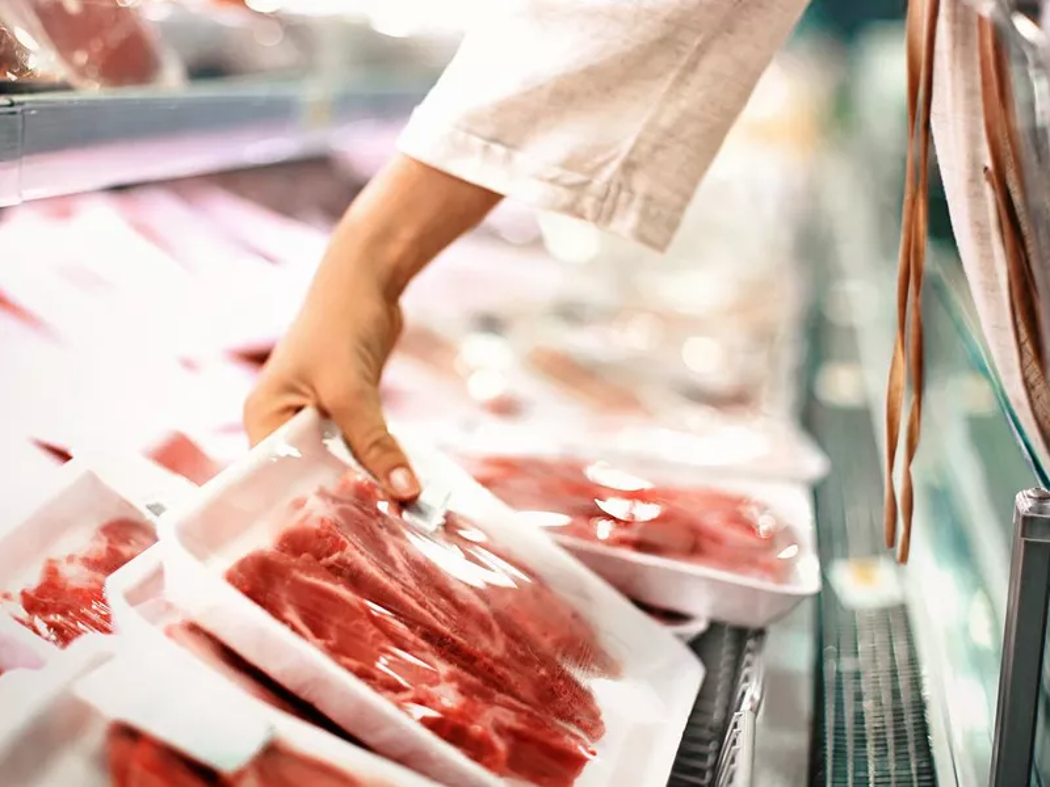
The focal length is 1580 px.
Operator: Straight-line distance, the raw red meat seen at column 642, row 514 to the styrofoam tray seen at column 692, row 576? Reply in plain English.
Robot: approx 3.1 inches
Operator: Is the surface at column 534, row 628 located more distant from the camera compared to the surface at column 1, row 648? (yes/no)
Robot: Yes.
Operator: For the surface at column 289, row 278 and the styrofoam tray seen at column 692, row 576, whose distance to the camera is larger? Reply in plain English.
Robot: The surface at column 289, row 278 is the more distant one.
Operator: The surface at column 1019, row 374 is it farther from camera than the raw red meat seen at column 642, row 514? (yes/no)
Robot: No.
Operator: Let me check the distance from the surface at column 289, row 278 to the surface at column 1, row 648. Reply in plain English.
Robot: I'd say 22.5 inches.
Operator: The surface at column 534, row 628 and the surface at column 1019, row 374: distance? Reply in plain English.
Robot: It comes to 9.8 inches.
